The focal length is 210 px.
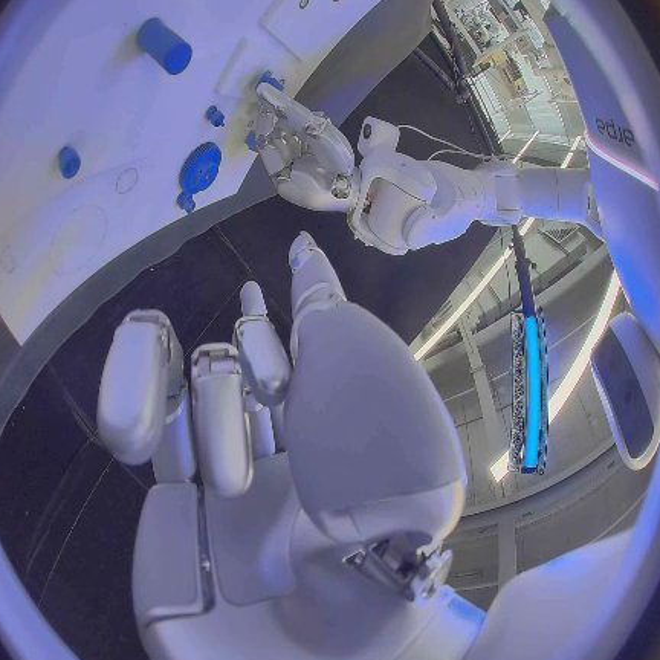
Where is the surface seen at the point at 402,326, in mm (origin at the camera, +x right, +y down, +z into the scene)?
(460, -19, 1267)

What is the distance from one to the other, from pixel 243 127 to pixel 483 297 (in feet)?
11.13

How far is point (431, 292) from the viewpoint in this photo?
48.69 inches

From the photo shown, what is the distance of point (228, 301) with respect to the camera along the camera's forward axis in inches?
32.56

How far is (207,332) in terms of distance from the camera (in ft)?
2.36

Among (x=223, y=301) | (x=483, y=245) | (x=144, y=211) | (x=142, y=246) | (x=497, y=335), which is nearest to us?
(x=144, y=211)

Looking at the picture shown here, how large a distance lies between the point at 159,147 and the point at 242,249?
0.85 metres

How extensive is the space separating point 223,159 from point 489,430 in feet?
8.53

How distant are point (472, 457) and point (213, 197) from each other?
3300 millimetres

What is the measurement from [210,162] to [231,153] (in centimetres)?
7.0

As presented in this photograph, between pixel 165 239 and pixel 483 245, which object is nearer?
pixel 165 239

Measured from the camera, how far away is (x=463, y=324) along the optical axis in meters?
2.46

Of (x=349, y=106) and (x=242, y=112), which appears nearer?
(x=242, y=112)

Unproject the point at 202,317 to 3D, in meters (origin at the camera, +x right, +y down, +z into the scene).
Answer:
(-0.503, -0.041, 0.716)

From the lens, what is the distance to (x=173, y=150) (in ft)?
0.45

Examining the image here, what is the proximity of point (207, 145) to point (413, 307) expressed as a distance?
1.25 m

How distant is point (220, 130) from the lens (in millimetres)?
178

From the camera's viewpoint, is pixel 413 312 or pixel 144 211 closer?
pixel 144 211

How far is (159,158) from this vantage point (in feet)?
0.41

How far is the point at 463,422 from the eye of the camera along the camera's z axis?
2448 mm

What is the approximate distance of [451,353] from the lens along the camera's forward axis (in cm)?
260.1

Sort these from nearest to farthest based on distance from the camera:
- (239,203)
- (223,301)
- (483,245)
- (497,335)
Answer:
1. (239,203)
2. (223,301)
3. (483,245)
4. (497,335)

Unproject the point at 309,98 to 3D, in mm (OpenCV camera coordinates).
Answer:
(-29, -335, 281)
